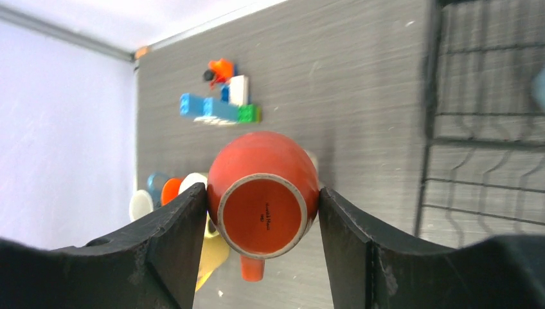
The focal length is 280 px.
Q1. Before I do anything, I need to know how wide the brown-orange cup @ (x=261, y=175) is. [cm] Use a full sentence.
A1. From the image, the width of the brown-orange cup @ (x=261, y=175) is estimated at 5.4 cm.

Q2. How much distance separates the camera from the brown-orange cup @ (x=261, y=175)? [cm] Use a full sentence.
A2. The depth at the brown-orange cup @ (x=261, y=175) is 11.7 cm.

